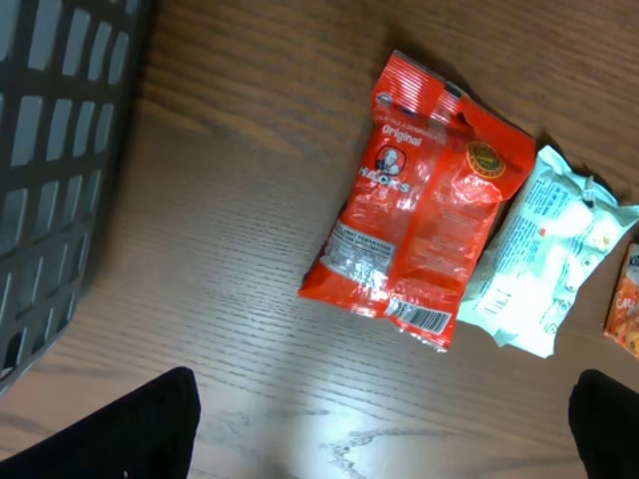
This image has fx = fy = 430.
Suppose I mirror this picture across its horizontal axis. Would the pale pouch seen at (566, 226) then appear on the right or left?
A: right
B: left
A
Gripper's leading side when heading for the pale pouch seen at (566, 226), camera view: left or right?
A: right
B: left
A
Were the red snack bag seen at (447, 164) exchanged with an item placed at the very middle of the picture, in which direction, left or right, would the item be carried?
A: right
B: left
A
